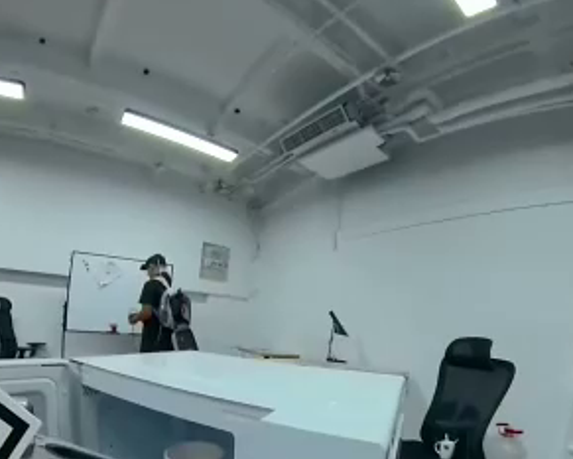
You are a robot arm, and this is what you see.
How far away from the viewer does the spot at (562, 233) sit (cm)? 175
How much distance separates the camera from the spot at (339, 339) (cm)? 310
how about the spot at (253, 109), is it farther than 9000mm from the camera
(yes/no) No.
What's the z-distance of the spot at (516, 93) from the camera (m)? 1.80
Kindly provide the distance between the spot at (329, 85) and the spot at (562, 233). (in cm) 250
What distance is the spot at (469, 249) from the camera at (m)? 2.31
